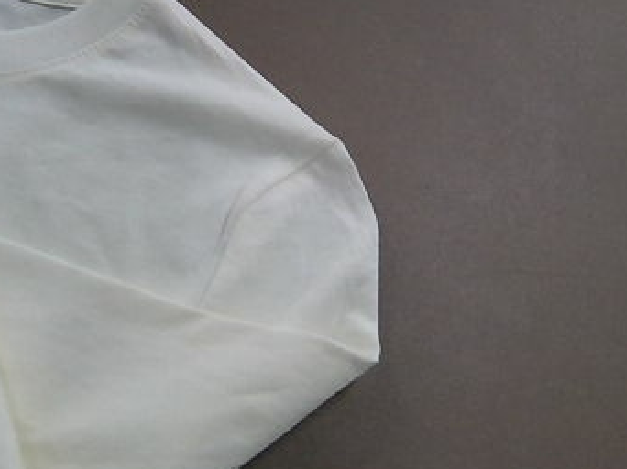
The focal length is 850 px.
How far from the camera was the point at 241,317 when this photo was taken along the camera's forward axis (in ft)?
1.162

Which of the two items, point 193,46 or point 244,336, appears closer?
point 244,336

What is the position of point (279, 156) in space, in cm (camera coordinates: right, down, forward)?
(-1.5, -3.5, 38.1)

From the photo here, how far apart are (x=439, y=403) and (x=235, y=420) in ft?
0.291

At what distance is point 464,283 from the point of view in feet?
1.243

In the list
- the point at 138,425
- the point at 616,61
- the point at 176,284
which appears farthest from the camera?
the point at 616,61

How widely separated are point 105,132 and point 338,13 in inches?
5.11

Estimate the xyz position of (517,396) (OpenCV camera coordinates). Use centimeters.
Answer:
(8.5, 6.8, 36.5)

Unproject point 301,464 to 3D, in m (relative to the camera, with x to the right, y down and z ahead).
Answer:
(-0.005, 0.091, 0.340)

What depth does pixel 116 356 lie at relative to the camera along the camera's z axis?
1.111 feet

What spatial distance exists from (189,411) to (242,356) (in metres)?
0.030

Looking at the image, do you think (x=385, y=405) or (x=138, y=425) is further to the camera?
(x=385, y=405)

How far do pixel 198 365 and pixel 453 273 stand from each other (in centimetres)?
12.0

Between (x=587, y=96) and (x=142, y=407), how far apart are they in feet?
0.851

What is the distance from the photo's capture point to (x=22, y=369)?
330 millimetres

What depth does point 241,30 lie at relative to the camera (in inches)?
15.82

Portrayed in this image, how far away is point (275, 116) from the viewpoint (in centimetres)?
38.5

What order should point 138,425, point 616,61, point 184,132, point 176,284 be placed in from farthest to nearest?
point 616,61
point 184,132
point 176,284
point 138,425

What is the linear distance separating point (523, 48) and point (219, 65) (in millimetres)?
153

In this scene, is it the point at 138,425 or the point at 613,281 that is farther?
the point at 613,281

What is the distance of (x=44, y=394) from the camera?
1.076ft

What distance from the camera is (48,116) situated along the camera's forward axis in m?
0.368

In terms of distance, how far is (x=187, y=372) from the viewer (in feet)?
1.117
